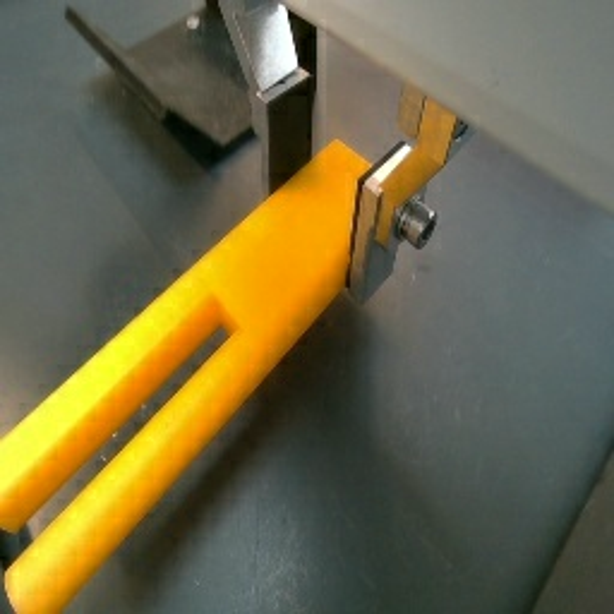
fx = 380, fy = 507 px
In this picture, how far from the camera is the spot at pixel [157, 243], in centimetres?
19.2 cm.
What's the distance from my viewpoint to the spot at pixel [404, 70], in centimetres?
6.6 cm.
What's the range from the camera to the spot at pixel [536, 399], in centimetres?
14.8 cm.
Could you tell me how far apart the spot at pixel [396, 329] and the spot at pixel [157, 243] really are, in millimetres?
123 mm.
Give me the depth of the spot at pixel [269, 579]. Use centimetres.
12.3 cm.
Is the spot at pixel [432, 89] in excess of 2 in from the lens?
Yes.
